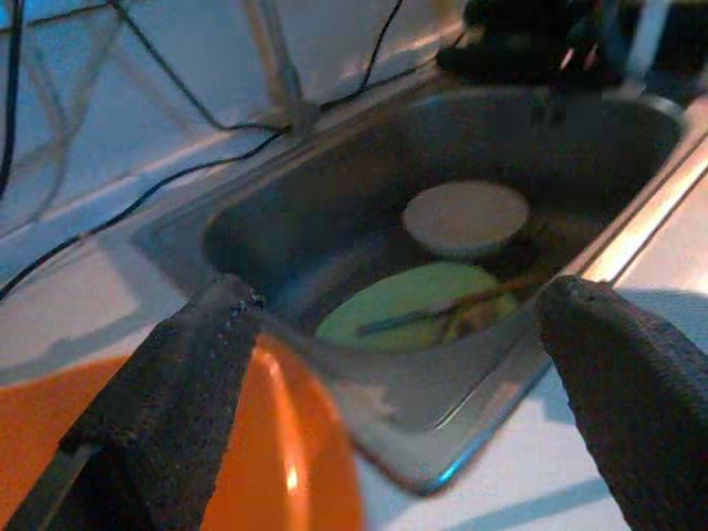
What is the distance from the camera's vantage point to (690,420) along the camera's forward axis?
61mm

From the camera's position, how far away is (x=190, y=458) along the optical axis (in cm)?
6.9

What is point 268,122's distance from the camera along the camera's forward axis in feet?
1.936

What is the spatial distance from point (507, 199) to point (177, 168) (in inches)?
16.73

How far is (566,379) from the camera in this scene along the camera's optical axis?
0.093m

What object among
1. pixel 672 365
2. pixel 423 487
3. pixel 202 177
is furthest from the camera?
pixel 202 177

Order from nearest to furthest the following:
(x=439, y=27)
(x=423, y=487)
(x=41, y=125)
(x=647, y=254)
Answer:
1. (x=423, y=487)
2. (x=647, y=254)
3. (x=41, y=125)
4. (x=439, y=27)

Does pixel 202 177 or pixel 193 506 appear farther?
pixel 202 177

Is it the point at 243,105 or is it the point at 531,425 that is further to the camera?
the point at 243,105

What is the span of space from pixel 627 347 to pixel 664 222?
31.5cm

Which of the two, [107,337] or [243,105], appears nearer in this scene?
[107,337]

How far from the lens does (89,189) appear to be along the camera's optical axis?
49.0cm

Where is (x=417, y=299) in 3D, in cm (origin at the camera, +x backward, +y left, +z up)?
(-53.6, -7.4, -3.5)

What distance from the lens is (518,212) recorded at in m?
0.579

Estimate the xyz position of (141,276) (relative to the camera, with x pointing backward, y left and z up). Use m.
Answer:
(-0.411, 0.196, -0.005)

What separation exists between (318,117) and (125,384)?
53.7 cm

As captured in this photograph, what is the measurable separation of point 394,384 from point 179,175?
16.11 inches

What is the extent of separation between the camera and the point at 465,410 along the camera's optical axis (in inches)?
9.19

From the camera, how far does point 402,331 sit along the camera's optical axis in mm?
503

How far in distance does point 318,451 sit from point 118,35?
1.493 ft

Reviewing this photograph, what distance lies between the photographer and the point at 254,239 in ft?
1.694

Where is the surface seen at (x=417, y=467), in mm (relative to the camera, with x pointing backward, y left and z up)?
(-213, -30, -94)

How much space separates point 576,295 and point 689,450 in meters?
0.036
